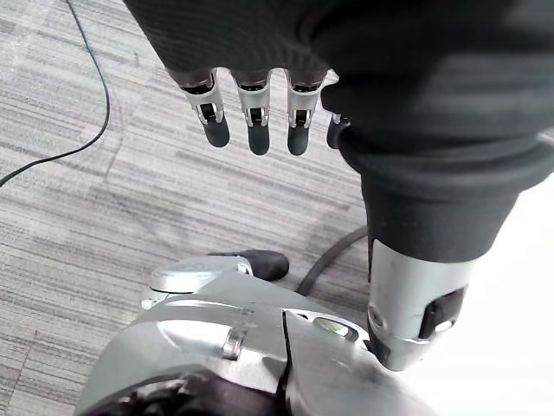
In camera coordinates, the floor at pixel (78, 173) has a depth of 54.8 cm.
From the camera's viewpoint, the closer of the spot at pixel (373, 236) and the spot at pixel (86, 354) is the spot at pixel (373, 236).
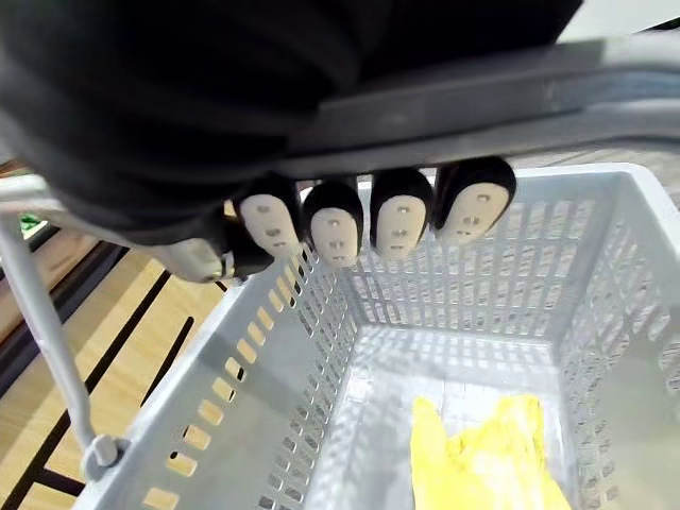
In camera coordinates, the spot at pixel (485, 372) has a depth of 32.4 cm.
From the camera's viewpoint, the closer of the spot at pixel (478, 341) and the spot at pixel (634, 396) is the spot at pixel (634, 396).
